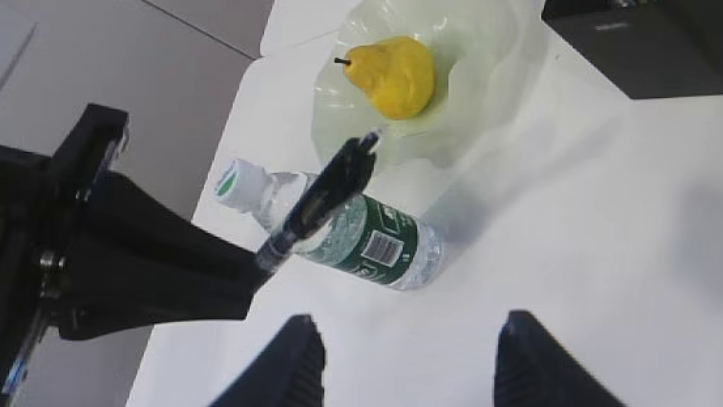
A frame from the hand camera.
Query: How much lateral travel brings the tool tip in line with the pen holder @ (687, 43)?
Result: From here, 15.2 cm to the right.
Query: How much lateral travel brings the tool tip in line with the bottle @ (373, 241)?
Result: From here, 1.7 cm to the left.
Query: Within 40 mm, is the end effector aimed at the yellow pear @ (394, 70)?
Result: No
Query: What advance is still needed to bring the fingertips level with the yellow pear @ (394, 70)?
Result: Around 44.6 cm to go.
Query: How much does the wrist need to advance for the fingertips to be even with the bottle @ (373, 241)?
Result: That'd be 30.5 cm.
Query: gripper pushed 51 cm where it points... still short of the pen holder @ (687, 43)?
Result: No
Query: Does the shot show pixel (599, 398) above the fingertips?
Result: No.
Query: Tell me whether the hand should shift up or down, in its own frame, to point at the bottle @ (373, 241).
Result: It's down in the gripper's frame.
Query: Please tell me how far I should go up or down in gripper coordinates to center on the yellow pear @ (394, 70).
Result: It's 5.6 cm down in the gripper's frame.
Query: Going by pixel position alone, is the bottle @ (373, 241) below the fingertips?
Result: No.
